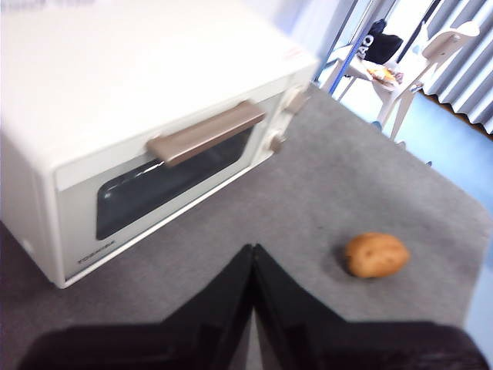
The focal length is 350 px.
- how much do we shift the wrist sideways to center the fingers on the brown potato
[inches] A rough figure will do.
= right: 7
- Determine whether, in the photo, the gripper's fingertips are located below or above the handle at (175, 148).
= Below
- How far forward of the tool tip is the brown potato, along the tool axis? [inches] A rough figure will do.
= 12
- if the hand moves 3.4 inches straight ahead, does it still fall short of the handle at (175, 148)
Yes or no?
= Yes
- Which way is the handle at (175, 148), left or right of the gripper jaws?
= left
